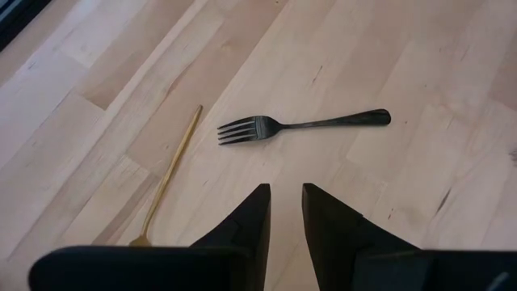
the black fork near x=255, y=128 camera range (inches):
10
the black fork near x=255, y=128 side relative to gripper (left/right):
left
